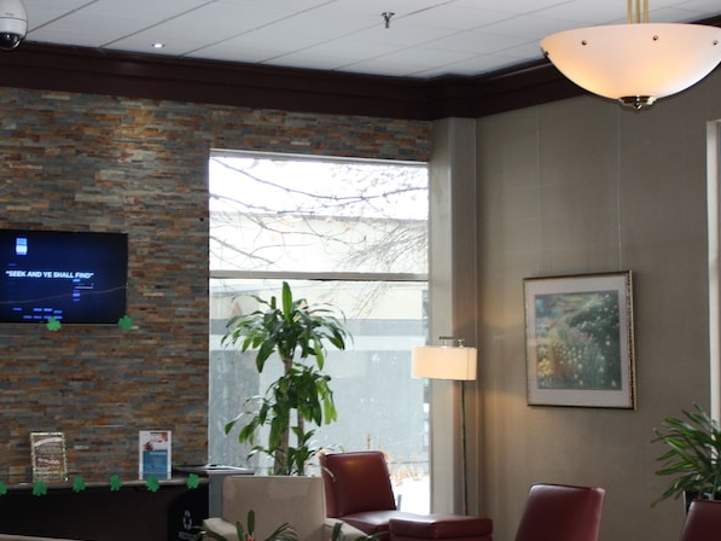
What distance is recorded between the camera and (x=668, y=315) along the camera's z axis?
8.81 metres

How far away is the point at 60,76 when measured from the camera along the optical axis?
349 inches

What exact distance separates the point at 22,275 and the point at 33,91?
120cm

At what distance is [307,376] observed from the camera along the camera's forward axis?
9395 mm

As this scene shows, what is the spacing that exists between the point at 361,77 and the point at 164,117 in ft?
5.23

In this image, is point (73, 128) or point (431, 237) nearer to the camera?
point (73, 128)

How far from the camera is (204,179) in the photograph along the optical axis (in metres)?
9.34

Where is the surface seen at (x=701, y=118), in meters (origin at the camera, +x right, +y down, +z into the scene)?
(2.10, -0.94, 8.63)

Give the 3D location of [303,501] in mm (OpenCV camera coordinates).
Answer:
(-318, 1298, 7697)

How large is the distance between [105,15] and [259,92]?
1829 millimetres

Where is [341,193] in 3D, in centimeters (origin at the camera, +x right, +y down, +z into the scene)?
(-14, -57, 1020)

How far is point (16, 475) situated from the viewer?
8.52m

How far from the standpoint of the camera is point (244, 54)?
925 cm

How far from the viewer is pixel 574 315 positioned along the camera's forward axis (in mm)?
9479

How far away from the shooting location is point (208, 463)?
9423mm

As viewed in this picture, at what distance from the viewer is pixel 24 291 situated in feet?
28.2

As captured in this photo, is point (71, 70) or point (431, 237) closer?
point (71, 70)

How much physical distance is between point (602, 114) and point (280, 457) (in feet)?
10.4

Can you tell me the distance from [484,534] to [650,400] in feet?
4.51

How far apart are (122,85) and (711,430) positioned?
433 cm
